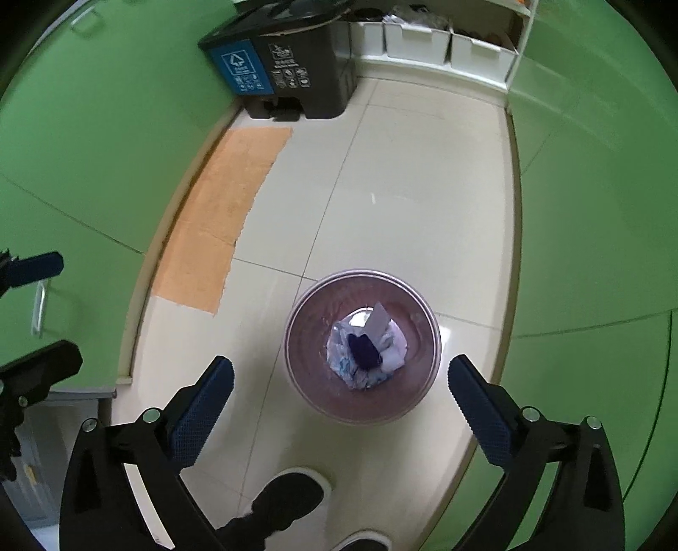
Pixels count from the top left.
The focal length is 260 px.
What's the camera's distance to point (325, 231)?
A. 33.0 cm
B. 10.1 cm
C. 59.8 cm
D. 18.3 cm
C.
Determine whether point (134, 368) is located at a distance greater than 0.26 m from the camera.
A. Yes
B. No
A.
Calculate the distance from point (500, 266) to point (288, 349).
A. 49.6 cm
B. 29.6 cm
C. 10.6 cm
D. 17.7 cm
A.
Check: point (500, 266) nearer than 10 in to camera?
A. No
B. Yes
A.
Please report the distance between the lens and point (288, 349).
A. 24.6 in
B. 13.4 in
B.
